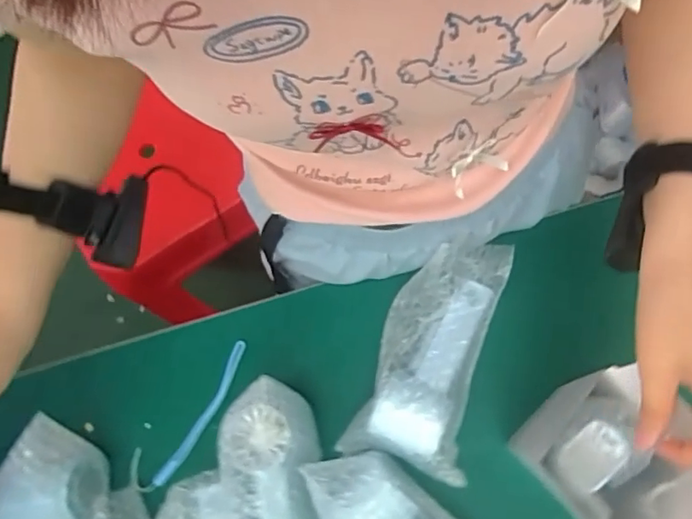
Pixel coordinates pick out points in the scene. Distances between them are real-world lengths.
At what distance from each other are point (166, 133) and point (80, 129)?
0.08m

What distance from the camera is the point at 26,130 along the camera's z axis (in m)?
0.39

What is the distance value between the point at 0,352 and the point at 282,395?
7.27 inches

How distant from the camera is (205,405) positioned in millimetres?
530

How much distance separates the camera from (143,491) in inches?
19.96

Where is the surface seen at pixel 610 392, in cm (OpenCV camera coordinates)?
(16.1, 8.1, 32.0)

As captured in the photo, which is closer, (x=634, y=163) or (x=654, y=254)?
(x=654, y=254)

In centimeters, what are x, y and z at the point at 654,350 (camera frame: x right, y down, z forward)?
(16.3, 4.8, 27.4)

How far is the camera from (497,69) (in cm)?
22.9

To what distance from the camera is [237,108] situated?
9.65 inches

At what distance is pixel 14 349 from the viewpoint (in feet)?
1.33

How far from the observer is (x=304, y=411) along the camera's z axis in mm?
463

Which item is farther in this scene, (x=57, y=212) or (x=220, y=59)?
(x=57, y=212)

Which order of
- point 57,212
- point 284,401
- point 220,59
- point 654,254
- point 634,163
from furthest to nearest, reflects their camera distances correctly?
point 284,401 → point 57,212 → point 634,163 → point 654,254 → point 220,59

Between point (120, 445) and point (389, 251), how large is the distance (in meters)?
0.30

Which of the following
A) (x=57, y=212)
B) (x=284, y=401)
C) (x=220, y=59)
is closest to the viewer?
(x=220, y=59)

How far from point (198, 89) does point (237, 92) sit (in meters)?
0.01

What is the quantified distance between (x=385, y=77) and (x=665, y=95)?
19.5 centimetres

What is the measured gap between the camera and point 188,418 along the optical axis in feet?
1.73

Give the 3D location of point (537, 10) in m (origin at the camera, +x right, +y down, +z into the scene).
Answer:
(0.074, -0.096, 0.207)

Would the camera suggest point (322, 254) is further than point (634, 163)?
Yes

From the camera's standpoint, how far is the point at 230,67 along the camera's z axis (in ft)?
0.74

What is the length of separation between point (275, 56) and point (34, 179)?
9.74 inches
